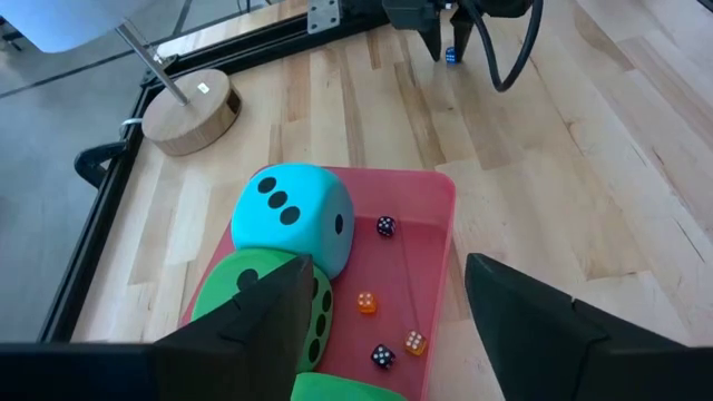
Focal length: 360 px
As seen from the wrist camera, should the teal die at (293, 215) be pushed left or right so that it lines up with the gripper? right
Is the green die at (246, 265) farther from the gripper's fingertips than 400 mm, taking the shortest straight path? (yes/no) no
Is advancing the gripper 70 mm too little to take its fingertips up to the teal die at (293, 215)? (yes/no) yes
